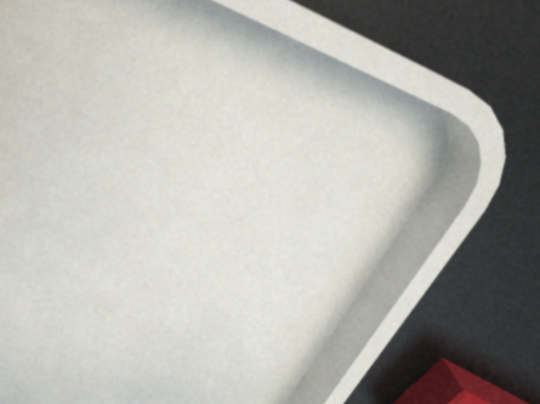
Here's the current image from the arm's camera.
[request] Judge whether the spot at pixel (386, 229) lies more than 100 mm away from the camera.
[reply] yes
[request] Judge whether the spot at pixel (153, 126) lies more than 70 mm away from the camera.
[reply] yes
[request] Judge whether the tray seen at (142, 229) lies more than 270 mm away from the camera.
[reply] no
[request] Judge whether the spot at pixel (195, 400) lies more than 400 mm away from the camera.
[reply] no
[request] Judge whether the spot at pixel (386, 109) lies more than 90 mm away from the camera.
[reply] yes
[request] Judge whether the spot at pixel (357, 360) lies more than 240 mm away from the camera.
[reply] no
